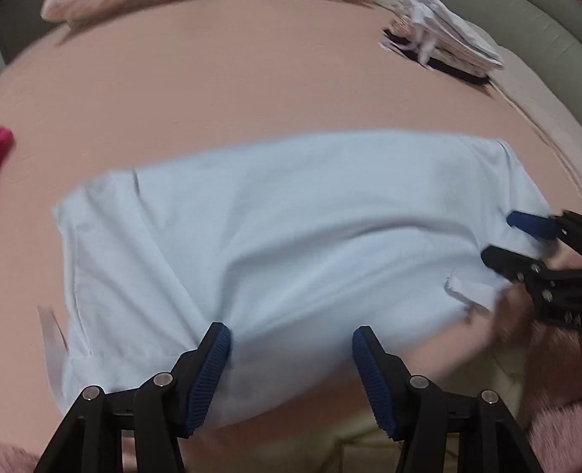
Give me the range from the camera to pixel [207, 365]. It's about 7.8 cm away.
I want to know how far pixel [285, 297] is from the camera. Roughly 12.3 cm.
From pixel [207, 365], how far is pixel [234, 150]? About 12.9 cm.
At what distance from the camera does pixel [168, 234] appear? Depth: 12.8 cm.
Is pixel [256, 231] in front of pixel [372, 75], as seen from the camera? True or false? true
